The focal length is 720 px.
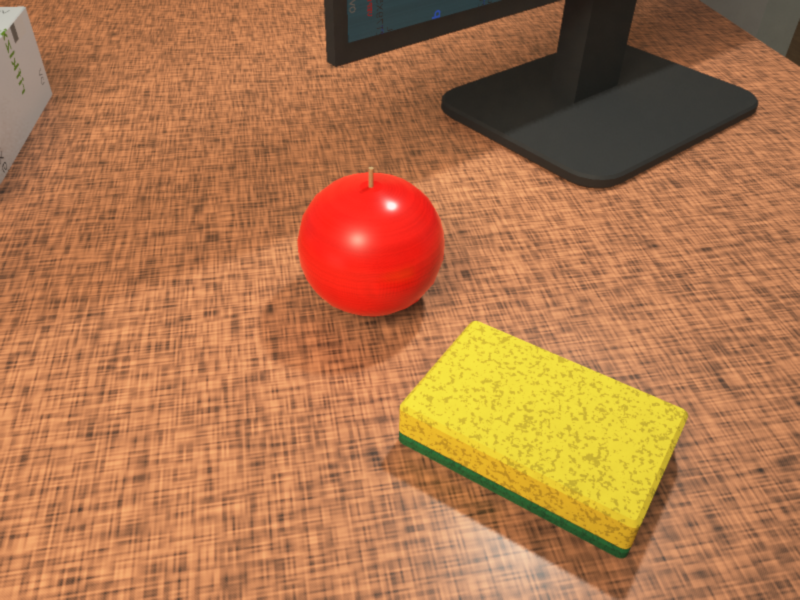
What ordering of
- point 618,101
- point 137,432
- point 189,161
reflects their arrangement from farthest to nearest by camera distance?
point 618,101 > point 189,161 > point 137,432

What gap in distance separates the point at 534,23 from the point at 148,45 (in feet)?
1.229

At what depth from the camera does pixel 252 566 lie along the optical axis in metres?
0.274

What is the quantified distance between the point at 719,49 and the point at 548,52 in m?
0.166

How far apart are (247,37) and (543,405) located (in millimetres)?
517

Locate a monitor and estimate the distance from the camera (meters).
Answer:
[570, 109], 0.556 meters

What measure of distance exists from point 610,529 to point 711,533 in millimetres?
49

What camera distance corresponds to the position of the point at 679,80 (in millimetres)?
602

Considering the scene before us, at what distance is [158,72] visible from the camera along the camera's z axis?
0.615 meters

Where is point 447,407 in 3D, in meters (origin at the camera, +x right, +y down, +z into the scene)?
(0.020, 0.045, 0.305)

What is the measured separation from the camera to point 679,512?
296 mm

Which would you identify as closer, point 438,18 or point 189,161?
point 438,18

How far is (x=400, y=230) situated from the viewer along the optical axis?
340 millimetres

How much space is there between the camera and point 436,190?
48.1 centimetres

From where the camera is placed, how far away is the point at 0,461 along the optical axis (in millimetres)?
308

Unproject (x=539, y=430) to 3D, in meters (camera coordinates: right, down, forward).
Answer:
(0.057, 0.054, 0.296)

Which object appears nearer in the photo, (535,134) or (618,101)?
(535,134)

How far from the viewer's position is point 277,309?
387 mm
